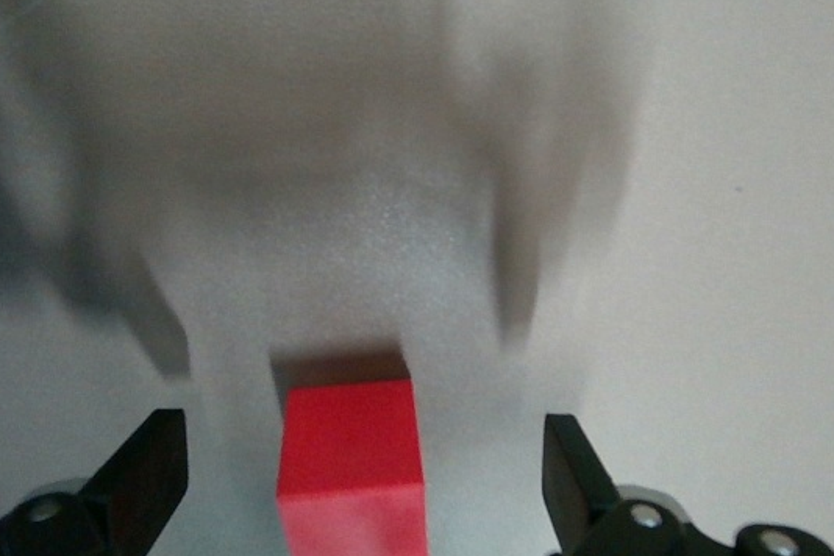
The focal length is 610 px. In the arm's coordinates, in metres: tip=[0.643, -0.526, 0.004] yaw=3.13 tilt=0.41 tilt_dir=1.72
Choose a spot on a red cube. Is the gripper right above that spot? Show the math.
Red cube: at (349, 495)
Spot straight below the gripper: (366, 451)
Error right in the image ≈ -0.003 m
Error up in the image ≈ 0.019 m (measured in the arm's xy plane; from this camera angle, the point appears below the landing spot)
Image right, in the arm's axes = (cos(yaw), sin(yaw)) = (cos(3.13), sin(3.13)) = (-1.000, 0.012)
Image up, in the arm's axes = (-sin(yaw), cos(yaw)) = (-0.012, -1.000)
Move = error right × image right + error up × image up = -0.003 × (-1.000, 0.012) + 0.019 × (-0.012, -1.000) = (0.003, -0.019) m
New position = tip + move = (0.643, -0.526) + (0.003, -0.019) = (0.646, -0.545) m
Length of the move = √(0.003² + (-0.019)²) = 0.019 m
Lined up (within 0.02 m)? 0.019 < 0.02, so yes
